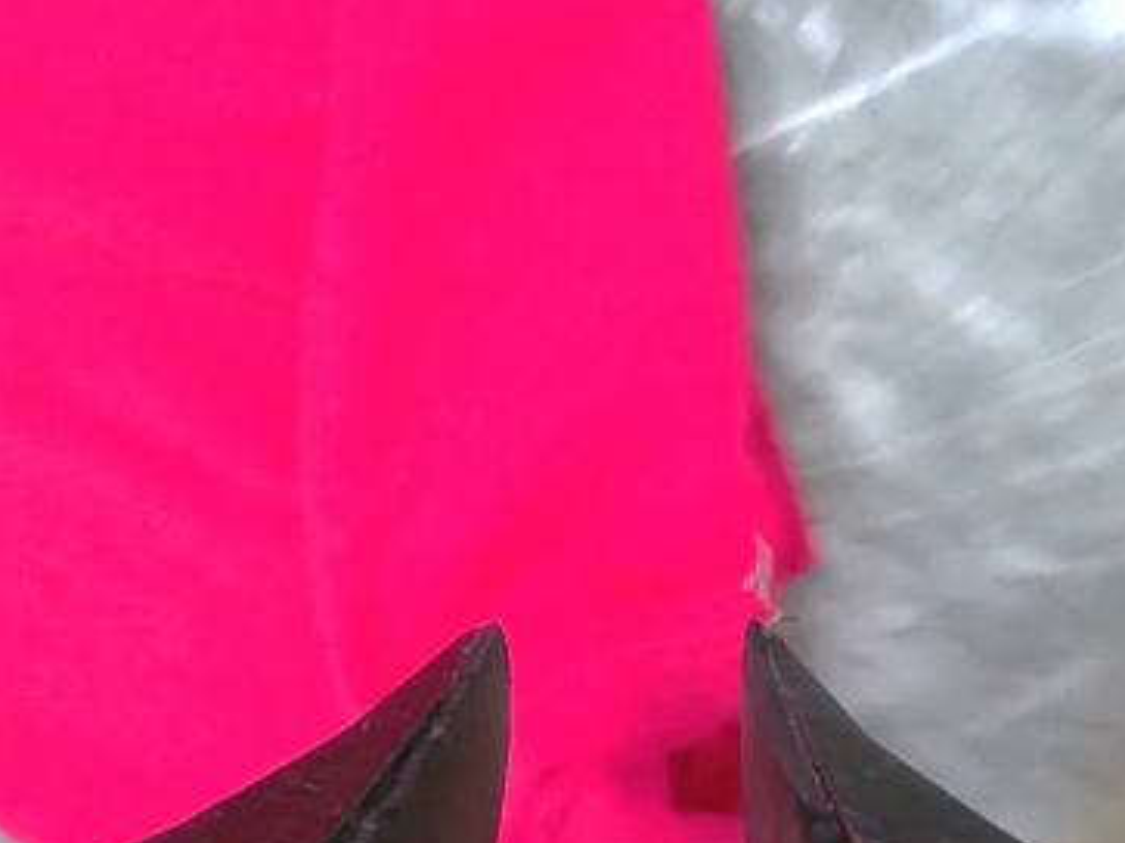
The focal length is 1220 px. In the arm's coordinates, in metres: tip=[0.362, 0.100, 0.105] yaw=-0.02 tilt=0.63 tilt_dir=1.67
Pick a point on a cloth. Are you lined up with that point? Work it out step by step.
Cloth: at (193, 295)
Going straight down, the gripper lands at: (680, 493)
Offset right in the picture ≈ -0.096 m
Offset up in the picture ≈ 0.037 m
Picture right, in the arm's axes = (cos(yaw), sin(yaw)) = (cos(-0.02), sin(-0.02)) = (1.000, -0.020)
Picture up, in the arm's axes = (-sin(yaw), cos(yaw)) = (0.020, 1.000)
Move = offset right · picture right + offset up · picture up = -0.096 · (1.000, -0.020) + 0.037 · (0.020, 1.000) = (-0.095, 0.039) m
Goal = tip + move = (0.362, 0.100) + (-0.095, 0.039) = (0.267, 0.139) m
Distance to move = √((-0.095)² + 0.039²) = 0.103 m
Lined up (within 0.02 m)? 0.103 ≥ 0.02, so no
